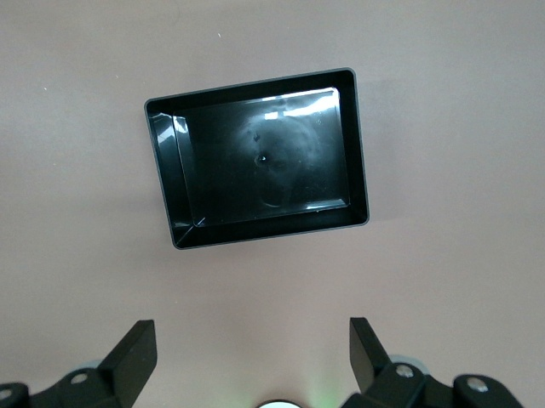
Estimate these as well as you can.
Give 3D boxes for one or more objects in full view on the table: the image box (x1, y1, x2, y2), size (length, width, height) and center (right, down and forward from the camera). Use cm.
black plastic tray: [145, 69, 369, 249], [33.2, 25.0, 7.8], [-1.8, -7.4, 57.1] cm

